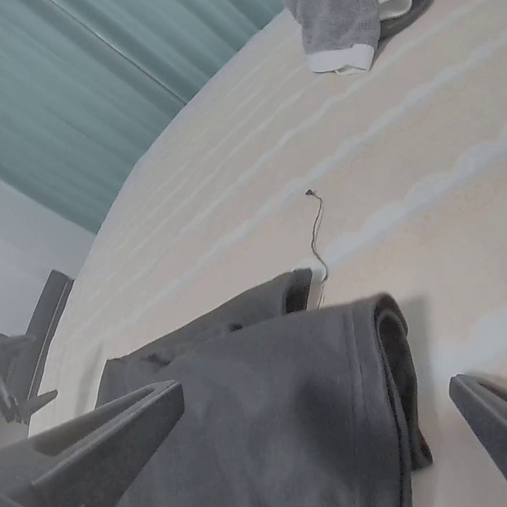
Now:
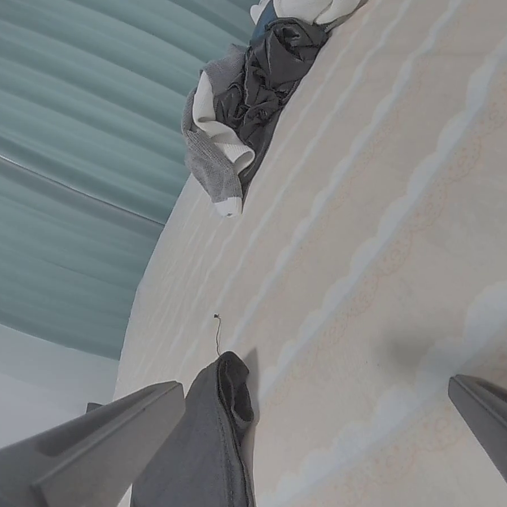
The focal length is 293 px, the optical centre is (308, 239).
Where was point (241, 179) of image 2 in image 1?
[382, 28]
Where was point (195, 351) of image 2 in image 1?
[239, 241]
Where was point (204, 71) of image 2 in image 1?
out of view
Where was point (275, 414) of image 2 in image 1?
out of view
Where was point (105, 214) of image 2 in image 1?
[125, 74]
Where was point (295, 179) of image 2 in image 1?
out of view
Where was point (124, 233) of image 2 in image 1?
[139, 100]
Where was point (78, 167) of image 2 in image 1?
[112, 14]
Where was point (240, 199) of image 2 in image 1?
[373, 51]
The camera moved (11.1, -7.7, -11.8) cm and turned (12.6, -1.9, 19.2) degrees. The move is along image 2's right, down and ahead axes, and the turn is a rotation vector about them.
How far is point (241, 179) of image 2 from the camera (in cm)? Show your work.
In image 1: (382, 28)
Lens distortion: too large to triangulate
Depth ≈ 40.0 cm
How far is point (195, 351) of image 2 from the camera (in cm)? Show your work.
In image 1: (239, 241)
Lens distortion: too large to triangulate
Depth ≈ 34.8 cm
